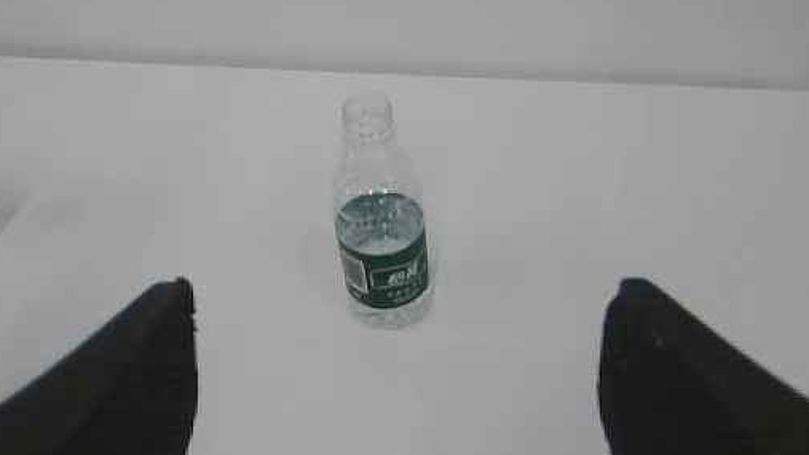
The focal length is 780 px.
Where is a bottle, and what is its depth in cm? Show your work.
Position in the image: (377, 187)
Opposite edges: (336, 215), (420, 207)
Apparent size = sqrt((420 - 336)^2 + (215 - 207)^2) = 84 px
True size: about 5.3 cm
Depth = focal length * true size / apparent size = 780 * 5.3 / 84 = 49.2 cm
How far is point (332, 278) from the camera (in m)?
0.58
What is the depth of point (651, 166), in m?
0.66
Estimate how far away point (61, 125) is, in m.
0.75
